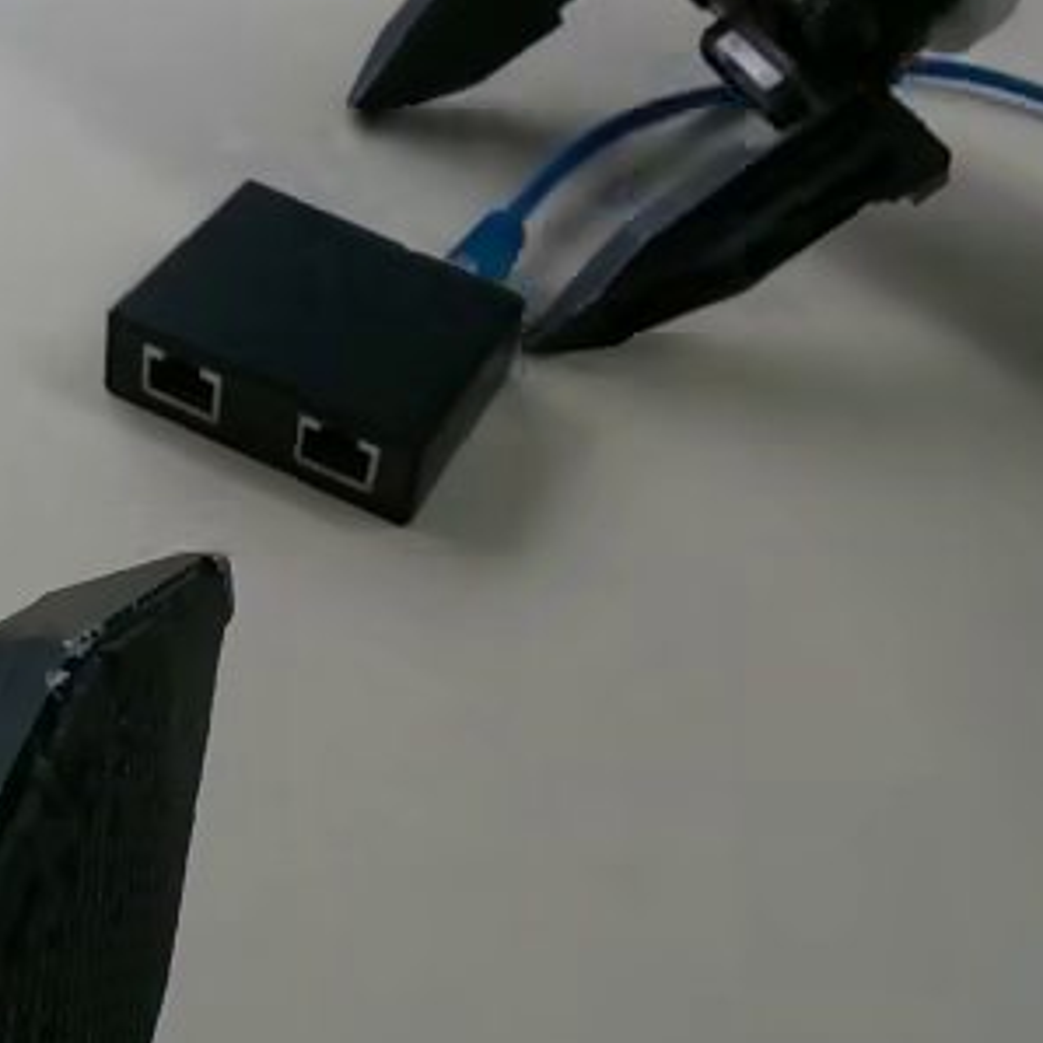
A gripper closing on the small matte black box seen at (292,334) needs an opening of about 5.9 centimetres.
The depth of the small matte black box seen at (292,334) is 22.5 centimetres.
